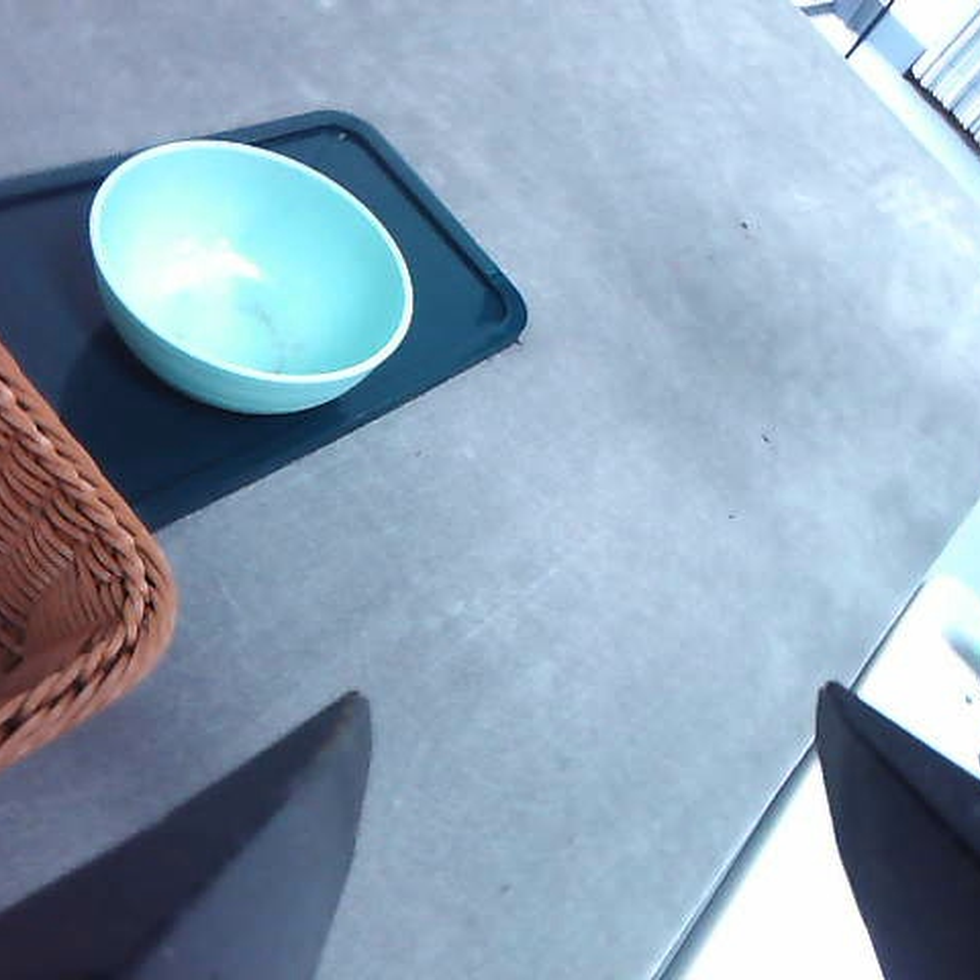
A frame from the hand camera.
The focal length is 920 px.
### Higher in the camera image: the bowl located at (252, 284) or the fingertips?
The bowl located at (252, 284).

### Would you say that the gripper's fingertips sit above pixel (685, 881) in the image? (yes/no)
Yes.

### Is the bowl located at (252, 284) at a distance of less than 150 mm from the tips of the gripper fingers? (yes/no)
No.

